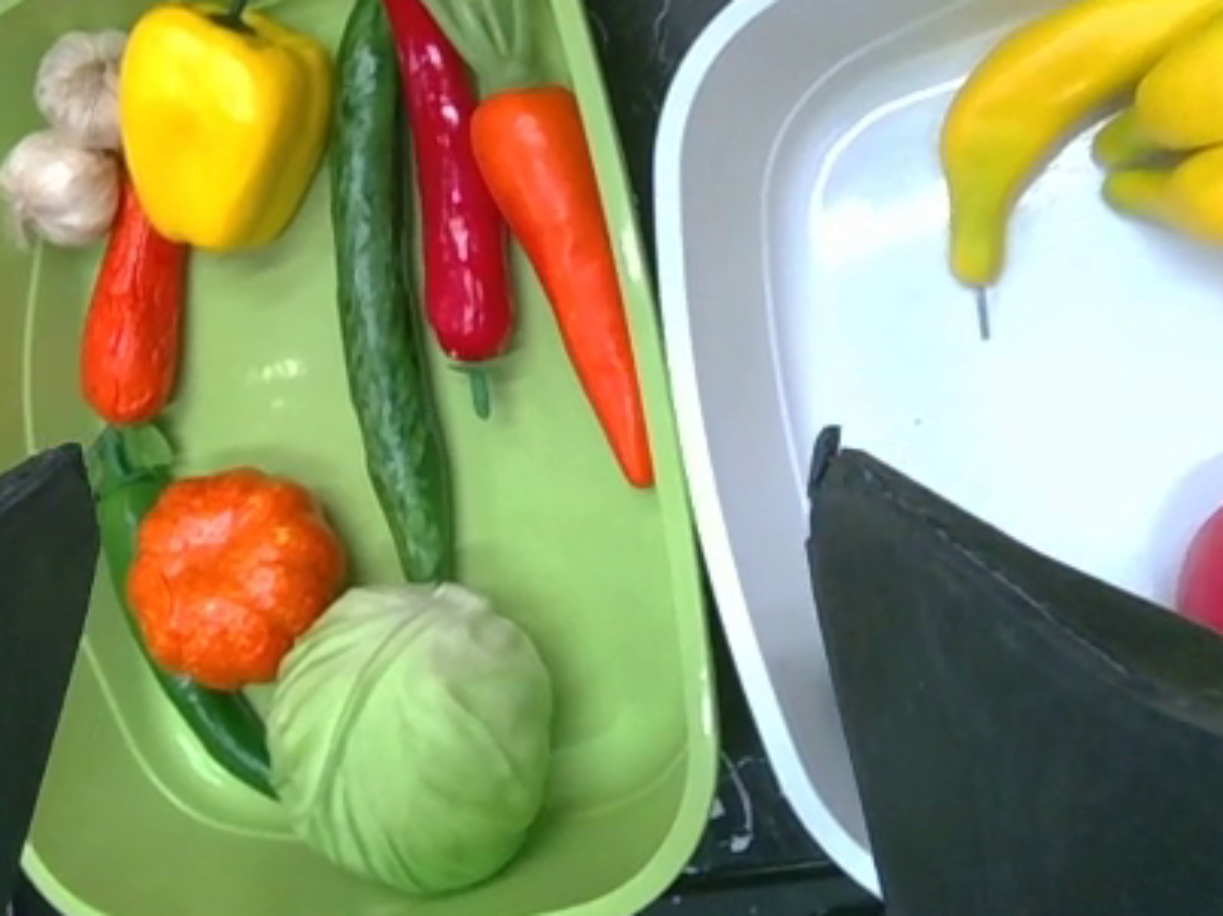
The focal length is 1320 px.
With the cabbage as the fixed target, is the green tray located at (171, 862) moved down or up in the image? Answer in JSON. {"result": "up"}
I need to know whether the cabbage is narrow enough for fingers that open to 6.2 inches. Is it? Answer in JSON. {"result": true}
What horizontal direction, left or right, takes the cabbage to the green tray located at (171, 862) in this picture? Answer in JSON. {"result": "left"}
